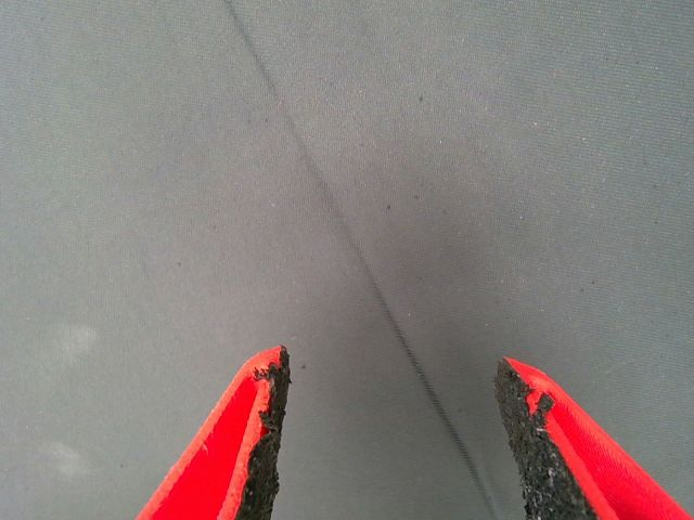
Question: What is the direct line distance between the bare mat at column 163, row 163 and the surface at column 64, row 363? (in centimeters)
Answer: about 10.3 centimeters

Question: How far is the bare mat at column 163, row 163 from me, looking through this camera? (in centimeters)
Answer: about 17.3 centimeters

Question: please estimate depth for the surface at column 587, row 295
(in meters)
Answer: about 0.172 meters

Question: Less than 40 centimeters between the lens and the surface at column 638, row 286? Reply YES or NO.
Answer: YES

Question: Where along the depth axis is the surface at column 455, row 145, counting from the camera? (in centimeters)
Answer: about 16.6 centimeters

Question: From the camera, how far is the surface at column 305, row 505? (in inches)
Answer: about 7.6 inches

